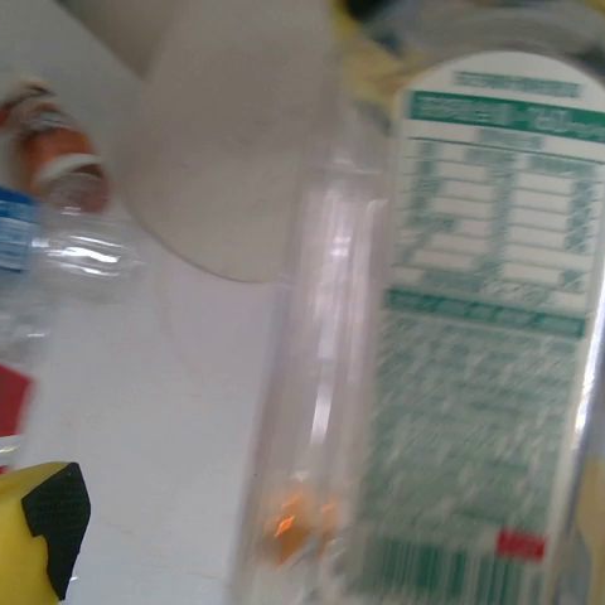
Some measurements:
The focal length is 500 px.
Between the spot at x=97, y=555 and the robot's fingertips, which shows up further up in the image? the robot's fingertips
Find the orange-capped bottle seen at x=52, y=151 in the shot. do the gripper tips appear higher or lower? lower
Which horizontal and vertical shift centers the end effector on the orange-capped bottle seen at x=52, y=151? 8.0 inches left and 0.6 inches up
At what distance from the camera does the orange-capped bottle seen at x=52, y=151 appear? about 14.2 inches
